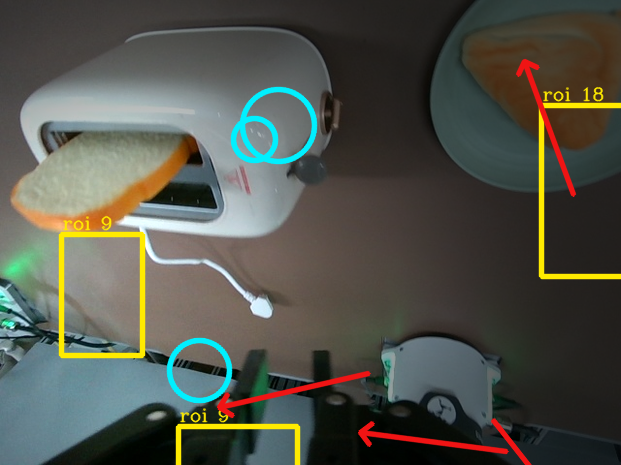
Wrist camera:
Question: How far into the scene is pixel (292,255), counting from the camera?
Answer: 21.7in

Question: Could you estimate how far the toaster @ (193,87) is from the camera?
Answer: 9.8in

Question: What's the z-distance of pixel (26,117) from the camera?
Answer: 11.1in

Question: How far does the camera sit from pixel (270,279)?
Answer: 23.7in

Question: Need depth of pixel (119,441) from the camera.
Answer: 3.6in

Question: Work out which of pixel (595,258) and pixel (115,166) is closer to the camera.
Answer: pixel (115,166)

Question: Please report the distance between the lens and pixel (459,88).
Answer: 13.3in

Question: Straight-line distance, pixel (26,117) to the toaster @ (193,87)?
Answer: 5.6in

